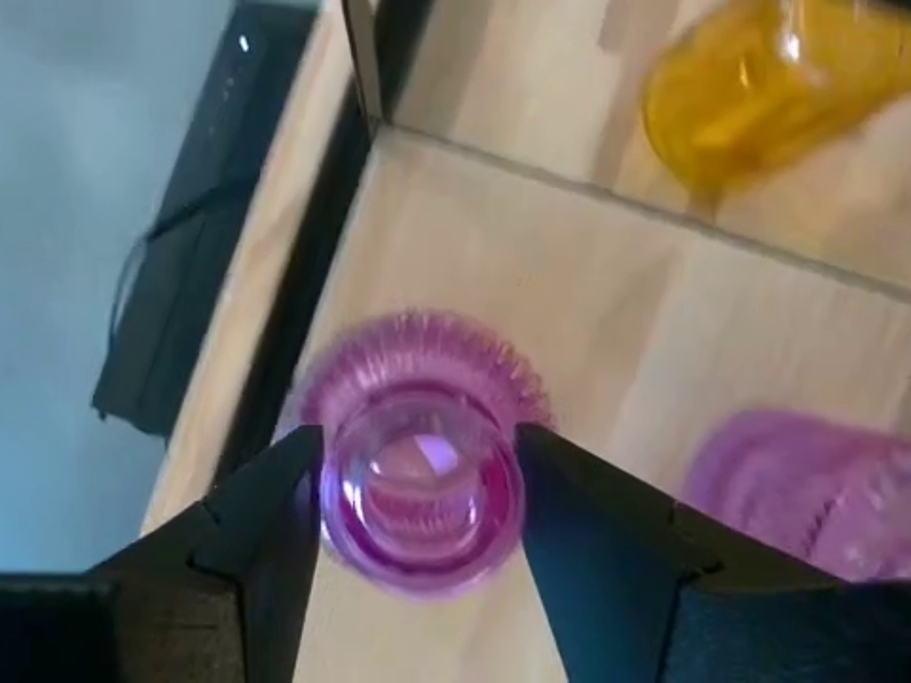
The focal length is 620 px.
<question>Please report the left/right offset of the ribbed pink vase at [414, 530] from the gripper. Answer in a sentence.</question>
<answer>The horizontal offset in the image from the tool tip to the ribbed pink vase at [414, 530] is 0.3 cm to the left.</answer>
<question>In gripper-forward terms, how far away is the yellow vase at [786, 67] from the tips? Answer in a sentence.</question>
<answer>Along the gripper's pointing direction, the yellow vase at [786, 67] lies ahead of the fingertips by 9.8 cm.</answer>
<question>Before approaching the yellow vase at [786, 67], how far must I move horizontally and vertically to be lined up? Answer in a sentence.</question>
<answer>The lateral and vertical move bringing the gripper in line with the yellow vase at [786, 67] is 11.1 cm to the right and 7.2 cm up.</answer>
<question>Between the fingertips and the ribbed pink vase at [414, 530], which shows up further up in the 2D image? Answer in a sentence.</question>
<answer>In the 2D image, the fingertips appear further up.</answer>
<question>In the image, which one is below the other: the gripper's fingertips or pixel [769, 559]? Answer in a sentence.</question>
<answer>Pixel [769, 559] appears below the gripper's fingertips in the image.</answer>
